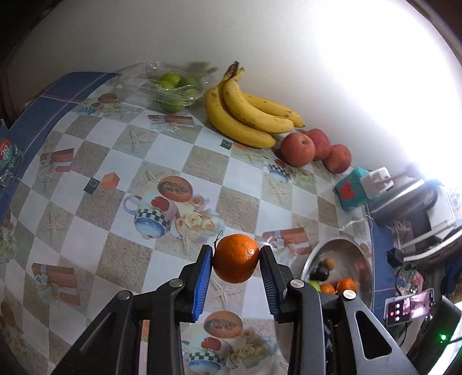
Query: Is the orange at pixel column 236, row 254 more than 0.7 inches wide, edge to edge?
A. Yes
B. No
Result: A.
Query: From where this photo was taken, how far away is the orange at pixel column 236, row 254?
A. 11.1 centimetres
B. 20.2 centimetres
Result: A.
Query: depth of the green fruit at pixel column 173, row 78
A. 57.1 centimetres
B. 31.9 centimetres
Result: B.
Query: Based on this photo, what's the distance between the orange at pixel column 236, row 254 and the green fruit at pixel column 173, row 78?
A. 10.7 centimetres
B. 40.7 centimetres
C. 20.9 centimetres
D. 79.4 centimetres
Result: B.
